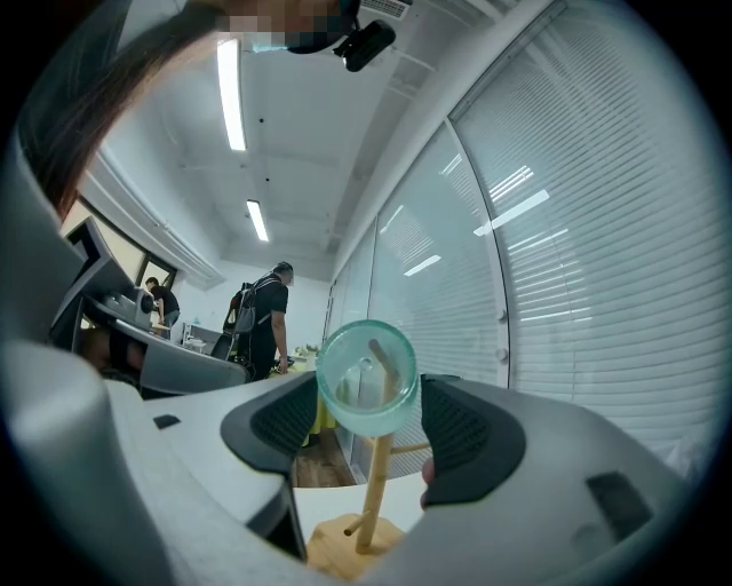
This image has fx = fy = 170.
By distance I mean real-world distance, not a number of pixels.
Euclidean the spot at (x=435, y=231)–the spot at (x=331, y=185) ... 8.3 ft
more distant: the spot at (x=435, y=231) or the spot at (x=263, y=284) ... The spot at (x=263, y=284)
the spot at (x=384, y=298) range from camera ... 3.9 ft
